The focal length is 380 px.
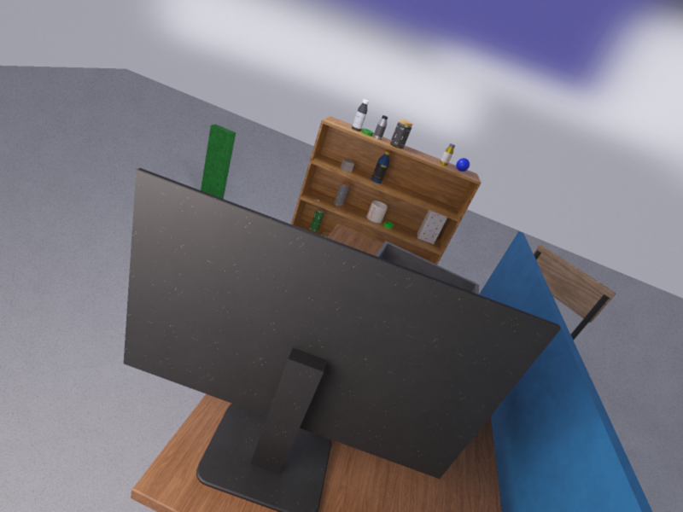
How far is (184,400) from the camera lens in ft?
5.170

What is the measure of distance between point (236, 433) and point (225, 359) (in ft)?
0.662

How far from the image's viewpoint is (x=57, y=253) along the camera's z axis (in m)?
2.045

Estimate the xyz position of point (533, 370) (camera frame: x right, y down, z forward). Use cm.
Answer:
(48.6, 29.1, 96.9)

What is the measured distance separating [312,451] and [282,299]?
37.6cm

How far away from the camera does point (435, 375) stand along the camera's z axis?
0.558 m

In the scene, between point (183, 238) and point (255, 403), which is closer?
point (183, 238)

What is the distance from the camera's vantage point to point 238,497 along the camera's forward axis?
63.5 cm

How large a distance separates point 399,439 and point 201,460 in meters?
0.342

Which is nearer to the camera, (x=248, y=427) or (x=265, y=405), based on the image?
(x=265, y=405)

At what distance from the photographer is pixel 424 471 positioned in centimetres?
65.8

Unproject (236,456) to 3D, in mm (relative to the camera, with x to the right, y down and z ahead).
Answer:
(-187, 359, 683)

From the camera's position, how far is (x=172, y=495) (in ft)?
2.001

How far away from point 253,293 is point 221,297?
0.051 metres

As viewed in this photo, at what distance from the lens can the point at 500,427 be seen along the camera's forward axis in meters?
1.008

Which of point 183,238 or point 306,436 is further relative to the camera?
point 306,436

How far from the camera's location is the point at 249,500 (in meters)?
0.635
